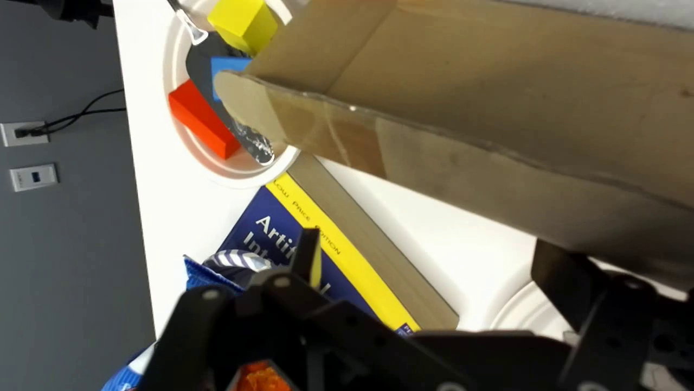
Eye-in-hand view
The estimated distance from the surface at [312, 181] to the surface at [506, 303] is 16.9 centimetres.
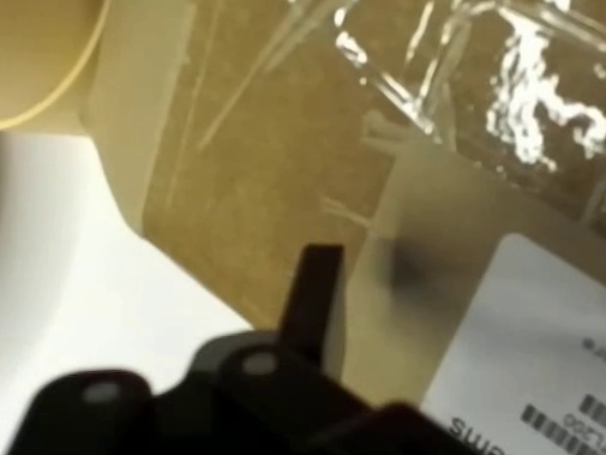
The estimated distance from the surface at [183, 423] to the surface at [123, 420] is 1.1 centimetres.
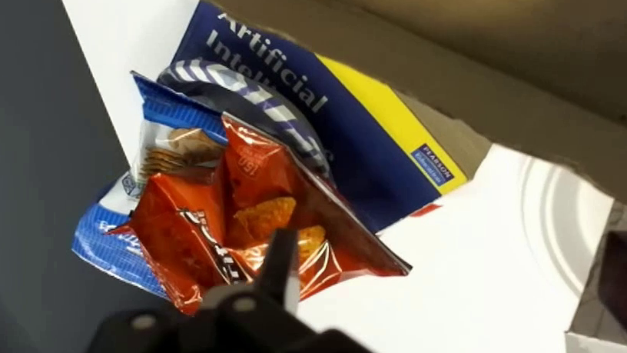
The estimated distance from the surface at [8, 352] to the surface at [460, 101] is 183.4 centimetres.
